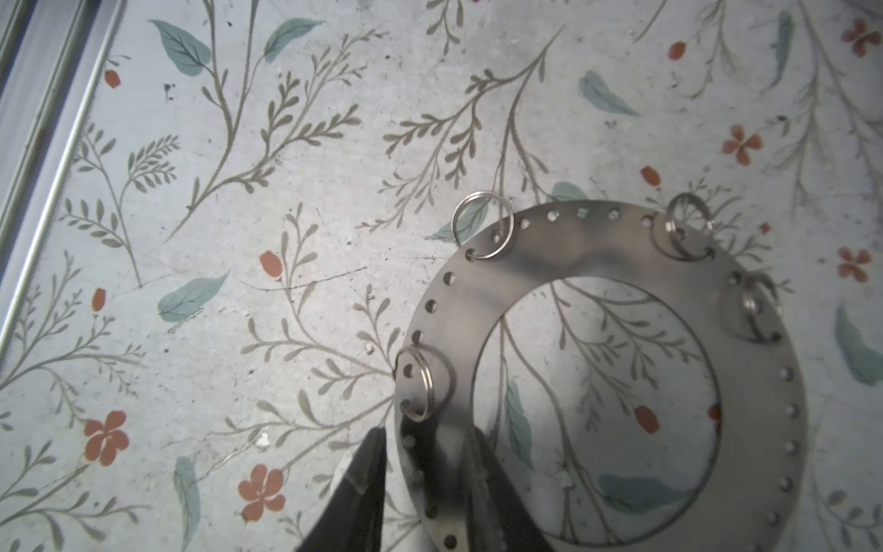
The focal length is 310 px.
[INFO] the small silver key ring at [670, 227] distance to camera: 11.4 cm
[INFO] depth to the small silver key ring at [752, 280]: 11.1 cm
